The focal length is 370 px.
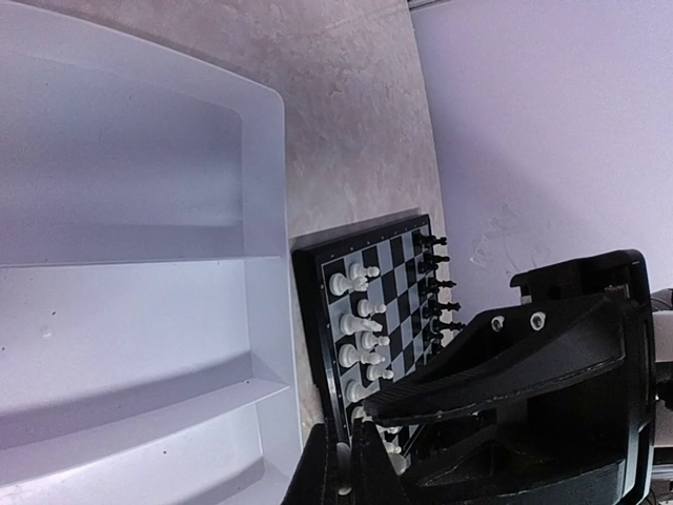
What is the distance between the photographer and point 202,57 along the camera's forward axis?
20.8 cm

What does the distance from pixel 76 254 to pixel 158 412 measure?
0.307 ft

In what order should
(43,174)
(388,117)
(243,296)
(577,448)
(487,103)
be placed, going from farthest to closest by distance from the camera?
(487,103) > (388,117) > (243,296) > (43,174) > (577,448)

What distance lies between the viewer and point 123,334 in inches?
6.37

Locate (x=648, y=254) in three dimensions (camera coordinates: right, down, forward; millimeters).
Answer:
(541, 1, 490)

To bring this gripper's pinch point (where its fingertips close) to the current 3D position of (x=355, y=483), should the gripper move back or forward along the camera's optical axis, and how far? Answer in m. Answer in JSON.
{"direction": "back", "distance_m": 0.020}

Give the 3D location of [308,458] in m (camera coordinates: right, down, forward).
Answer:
(-0.006, 0.046, 0.074)

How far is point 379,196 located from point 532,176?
0.358 meters

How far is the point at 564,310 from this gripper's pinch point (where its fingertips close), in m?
0.077

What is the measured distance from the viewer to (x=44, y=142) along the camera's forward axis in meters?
0.128

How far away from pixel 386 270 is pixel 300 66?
21.5cm

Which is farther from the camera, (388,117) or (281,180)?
(388,117)

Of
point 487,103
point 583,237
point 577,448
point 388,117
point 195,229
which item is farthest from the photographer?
point 487,103

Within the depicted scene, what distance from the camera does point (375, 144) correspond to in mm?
412

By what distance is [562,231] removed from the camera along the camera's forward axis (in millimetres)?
578

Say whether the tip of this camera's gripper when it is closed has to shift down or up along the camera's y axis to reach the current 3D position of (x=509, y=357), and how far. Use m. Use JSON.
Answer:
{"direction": "up", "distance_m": 0.022}

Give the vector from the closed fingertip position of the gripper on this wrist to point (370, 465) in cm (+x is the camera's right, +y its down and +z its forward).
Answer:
(0.6, -0.5, -2.4)

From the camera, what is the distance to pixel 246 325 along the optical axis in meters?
0.235

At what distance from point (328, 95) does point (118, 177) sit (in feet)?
0.749

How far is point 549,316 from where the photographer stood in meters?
0.103

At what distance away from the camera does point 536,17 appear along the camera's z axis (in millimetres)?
522

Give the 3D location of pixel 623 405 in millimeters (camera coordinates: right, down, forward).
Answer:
(85, 45, 81)

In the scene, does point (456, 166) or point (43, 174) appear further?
point (456, 166)

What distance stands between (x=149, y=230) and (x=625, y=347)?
0.210 meters

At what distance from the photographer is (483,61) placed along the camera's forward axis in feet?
1.961

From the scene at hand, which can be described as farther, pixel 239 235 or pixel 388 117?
pixel 388 117

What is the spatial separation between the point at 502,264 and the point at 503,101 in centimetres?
30.3
